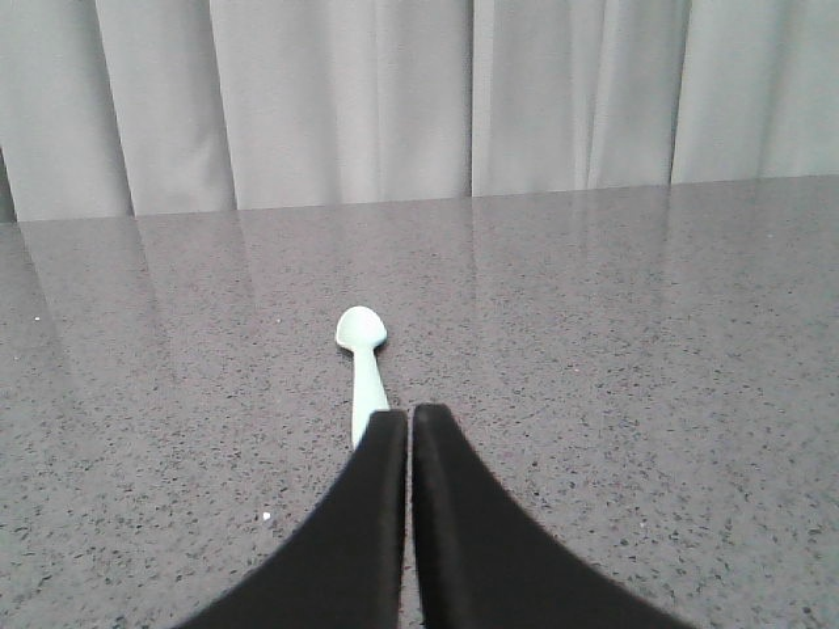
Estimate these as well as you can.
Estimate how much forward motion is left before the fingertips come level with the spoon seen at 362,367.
226 millimetres.
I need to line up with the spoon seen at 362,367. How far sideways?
Left: 20 millimetres.
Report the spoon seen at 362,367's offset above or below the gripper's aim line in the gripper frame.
Down: 106 millimetres.
